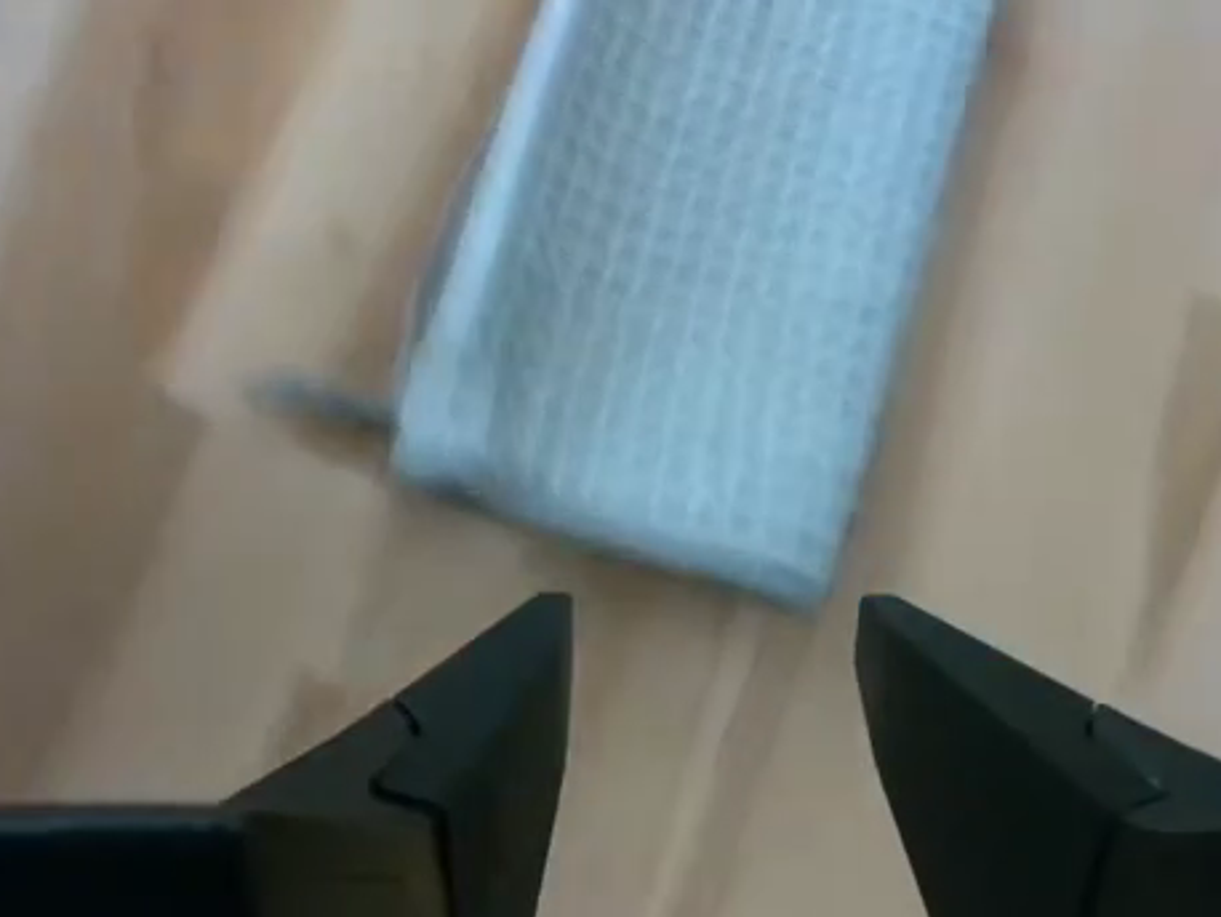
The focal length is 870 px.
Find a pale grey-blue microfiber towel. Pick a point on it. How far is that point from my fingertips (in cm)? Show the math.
Where the fingertips would meet: at (731, 640), depth ≈ 11.0 cm
Pale grey-blue microfiber towel: at (673, 291), depth ≈ 19.9 cm
Forward = object depth - fingertip depth = 19.9 - 11.0 = 8.9 cm
Right of the fingertips ≈ -0.5 cm
Down from the fingertips ≈ -6.4 cm
Total distance = √(forward² + right² + down²) = √(8.9² + (-0.5)² + (-6.4)²) = 11.0 cm
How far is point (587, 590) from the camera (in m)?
0.187
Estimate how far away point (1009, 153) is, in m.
0.231
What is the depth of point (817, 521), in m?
0.203
